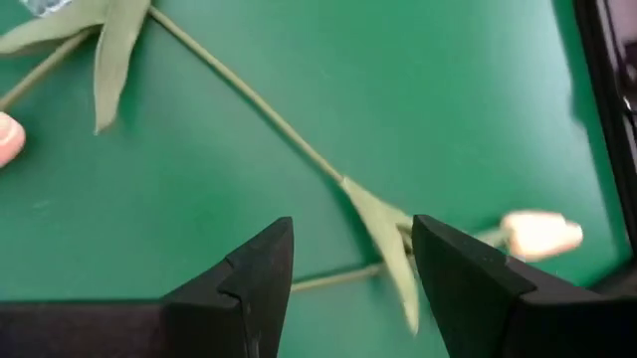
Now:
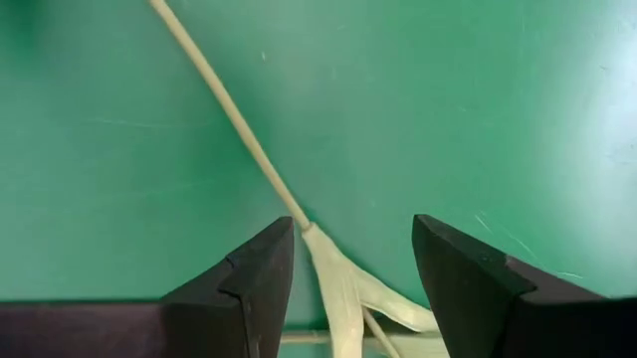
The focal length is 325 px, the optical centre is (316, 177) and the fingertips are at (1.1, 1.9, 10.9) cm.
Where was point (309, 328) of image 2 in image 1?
[361, 265]
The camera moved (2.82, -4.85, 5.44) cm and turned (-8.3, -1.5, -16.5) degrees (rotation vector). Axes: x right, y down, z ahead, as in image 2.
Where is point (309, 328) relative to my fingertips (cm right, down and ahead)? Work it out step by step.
Same point in image 1: (361, 265)
Lens distortion: small
Without the rotation = (361, 265) rotated by (8.3, 1.5, 16.5) degrees = (349, 227)
Shift in y = 227 - 328 = -101 px
Pixels from centre = 227 - 177 = 50 px
Depth = (focal length · move down - pixels from centre · move ahead) / shift = (325 · (-4.85) - 50 · 5.44) / (-101) = (-1576.25 - 272) / (-101) = -1848.25 / (-101) = 18.3 cm
Right of the camera = (x - centre x) · depth / focal length = (309 - 316) · 18.3 / 325 = -0.4 cm
Down from the camera = (y - centre y) · depth / focal length = (328 - 177) · 18.3 / 325 = 8.5 cm
From the fingertips = (right, down, depth) - fingertips = (-0.4, 8.5, 18.3) - (1.1, 1.9, 10.9) = (-1.5, 6.6, 7.4) cm
If I closed now, would that point be between the fingertips? no
